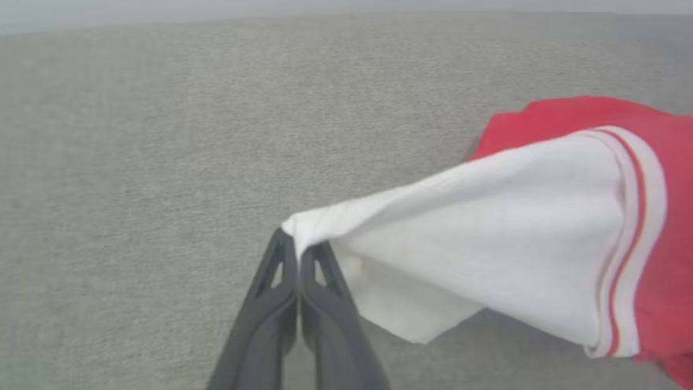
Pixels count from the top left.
Query: Which is nearer in depth, the surface at [1, 338] or the surface at [123, 127]?
Result: surface at [1, 338]
Query: Which is nearer in depth, the surface at [499, 175] or the surface at [444, 33]?
Result: surface at [499, 175]
Query: Which is nearer in depth, the surface at [91, 306] or the surface at [65, 103]?
Result: surface at [91, 306]
